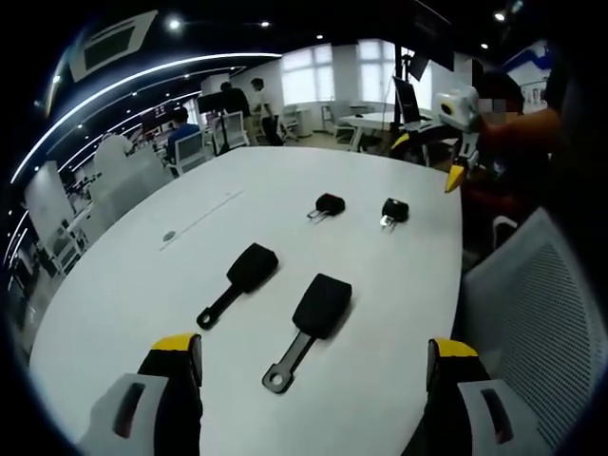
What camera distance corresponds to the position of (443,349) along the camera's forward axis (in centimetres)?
7.9

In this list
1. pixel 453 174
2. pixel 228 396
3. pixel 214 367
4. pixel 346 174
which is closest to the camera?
pixel 228 396

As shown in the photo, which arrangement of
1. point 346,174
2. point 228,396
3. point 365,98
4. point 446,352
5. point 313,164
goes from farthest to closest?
point 365,98 > point 313,164 > point 346,174 > point 228,396 > point 446,352

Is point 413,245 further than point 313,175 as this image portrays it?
No

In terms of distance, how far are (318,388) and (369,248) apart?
0.23m

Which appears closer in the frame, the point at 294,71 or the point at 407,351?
the point at 407,351

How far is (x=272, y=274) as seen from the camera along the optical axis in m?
0.30

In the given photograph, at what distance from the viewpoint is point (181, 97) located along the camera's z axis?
349.1 cm

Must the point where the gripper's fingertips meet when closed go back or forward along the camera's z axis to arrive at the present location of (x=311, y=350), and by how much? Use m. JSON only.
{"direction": "forward", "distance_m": 0.095}

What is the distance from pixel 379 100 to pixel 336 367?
449.3 centimetres

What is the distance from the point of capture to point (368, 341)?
0.692 ft

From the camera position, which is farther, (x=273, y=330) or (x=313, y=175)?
(x=313, y=175)

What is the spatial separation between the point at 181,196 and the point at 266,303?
1.898ft

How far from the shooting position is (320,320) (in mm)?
212

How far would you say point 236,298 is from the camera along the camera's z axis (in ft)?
0.89

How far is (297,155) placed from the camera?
74.7 centimetres

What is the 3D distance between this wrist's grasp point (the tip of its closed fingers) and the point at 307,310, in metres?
0.11

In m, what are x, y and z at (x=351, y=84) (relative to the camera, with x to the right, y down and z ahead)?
(0.815, -3.371, 3.227)

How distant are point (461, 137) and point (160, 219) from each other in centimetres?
77.5

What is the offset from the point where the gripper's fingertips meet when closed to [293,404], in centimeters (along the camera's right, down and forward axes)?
(-2.4, 11.1, 4.7)

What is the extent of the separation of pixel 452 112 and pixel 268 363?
44.2cm

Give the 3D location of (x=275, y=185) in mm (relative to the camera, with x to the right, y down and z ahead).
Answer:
(-104, -160, 538)

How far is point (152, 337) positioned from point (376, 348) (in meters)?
0.33

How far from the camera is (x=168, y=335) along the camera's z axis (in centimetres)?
22.2

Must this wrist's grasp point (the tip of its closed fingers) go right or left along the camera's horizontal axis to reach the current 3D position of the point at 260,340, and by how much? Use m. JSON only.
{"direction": "left", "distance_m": 0.067}

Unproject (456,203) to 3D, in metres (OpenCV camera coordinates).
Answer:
(0.367, -0.101, 0.412)

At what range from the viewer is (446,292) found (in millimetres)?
242
